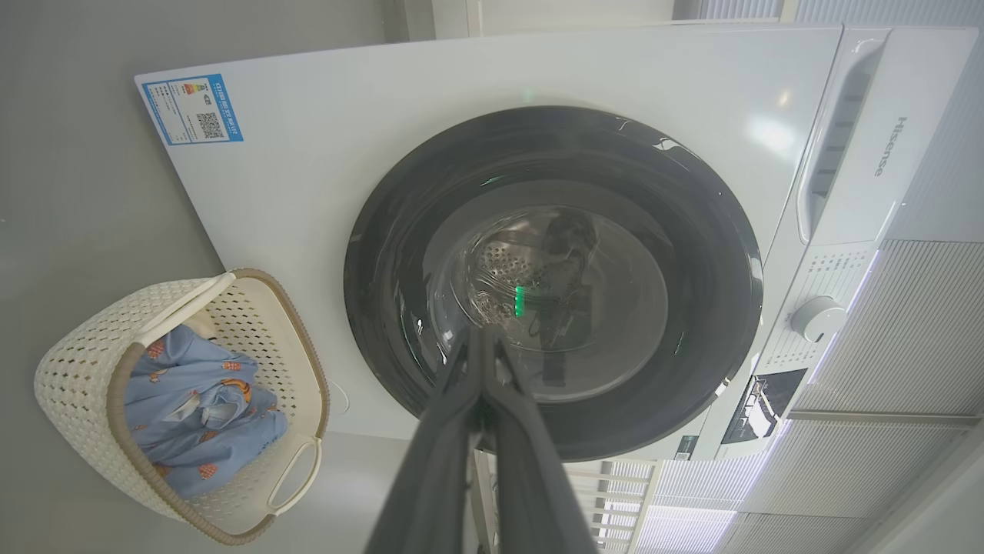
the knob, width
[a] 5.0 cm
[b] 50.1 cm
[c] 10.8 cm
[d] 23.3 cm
a
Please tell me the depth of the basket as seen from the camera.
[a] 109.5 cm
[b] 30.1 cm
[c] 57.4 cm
b
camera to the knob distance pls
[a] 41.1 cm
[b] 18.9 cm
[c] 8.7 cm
a
